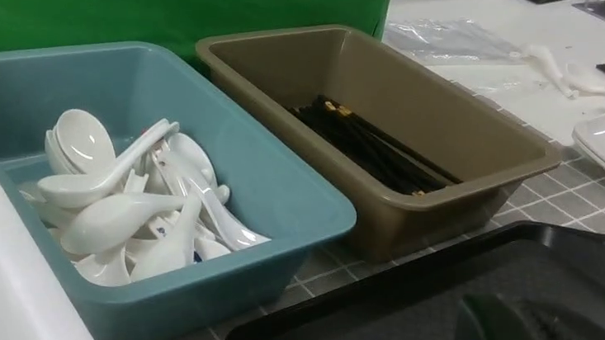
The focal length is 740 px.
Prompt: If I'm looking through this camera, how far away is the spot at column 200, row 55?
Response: Estimated at 0.703 meters.

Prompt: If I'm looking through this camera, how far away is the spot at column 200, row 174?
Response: Estimated at 0.588 meters.

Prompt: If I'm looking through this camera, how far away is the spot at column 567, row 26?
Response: Estimated at 1.327 meters.

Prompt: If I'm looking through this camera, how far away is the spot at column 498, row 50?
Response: Estimated at 1.150 meters.

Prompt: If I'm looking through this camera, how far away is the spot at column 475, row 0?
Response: Estimated at 1.353 meters.

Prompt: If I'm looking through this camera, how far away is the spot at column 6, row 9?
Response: Estimated at 0.590 meters.

